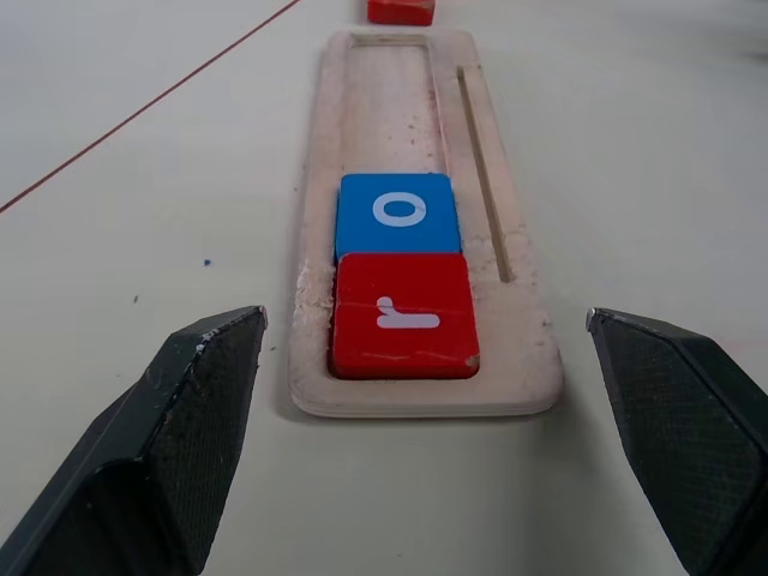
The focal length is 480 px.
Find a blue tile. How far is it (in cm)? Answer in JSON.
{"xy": [390, 213], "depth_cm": 12.7}
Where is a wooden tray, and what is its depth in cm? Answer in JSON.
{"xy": [403, 101], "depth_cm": 17.3}
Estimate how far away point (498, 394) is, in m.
0.102
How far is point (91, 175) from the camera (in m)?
0.147
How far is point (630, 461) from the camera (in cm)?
8.5
